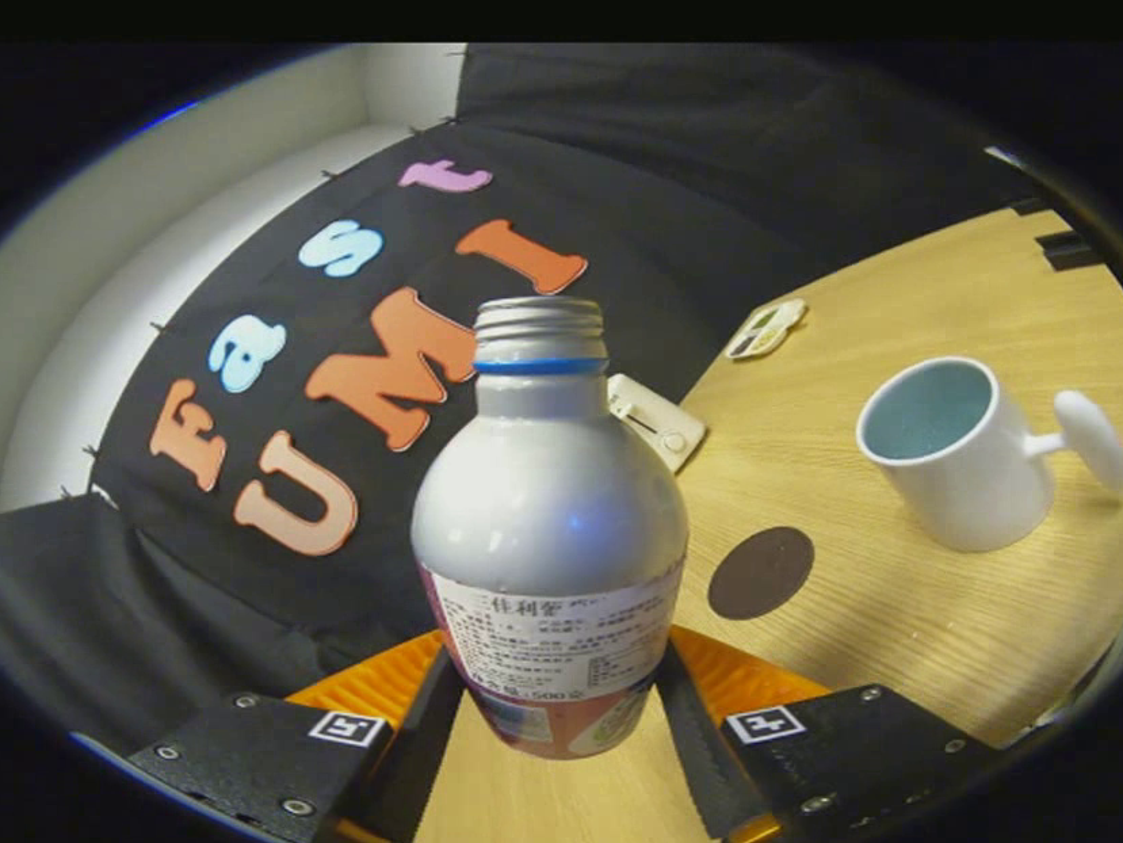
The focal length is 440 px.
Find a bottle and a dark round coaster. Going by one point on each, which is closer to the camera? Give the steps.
Bottle: at (561, 618), depth ≈ 8.2 cm
Dark round coaster: at (766, 557), depth ≈ 25.2 cm
Comparison: 8.2 < 25.2
Answer: bottle
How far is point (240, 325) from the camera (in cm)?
69.1
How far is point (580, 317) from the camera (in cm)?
8.4
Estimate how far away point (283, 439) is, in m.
0.733
